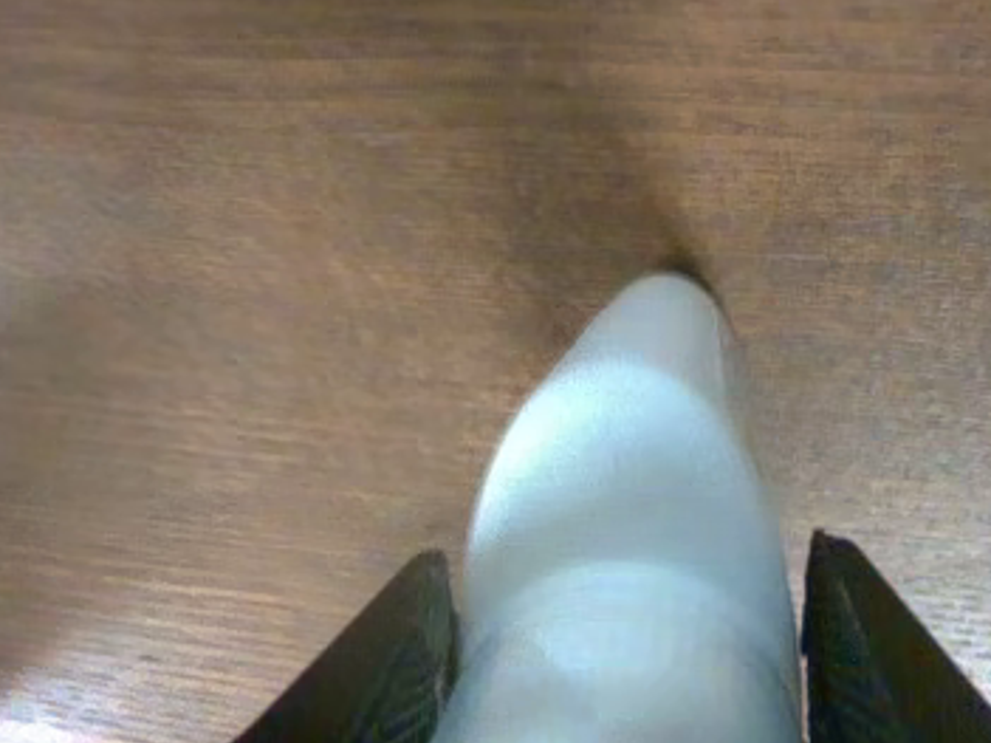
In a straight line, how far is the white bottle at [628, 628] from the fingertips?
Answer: 1.9 centimetres
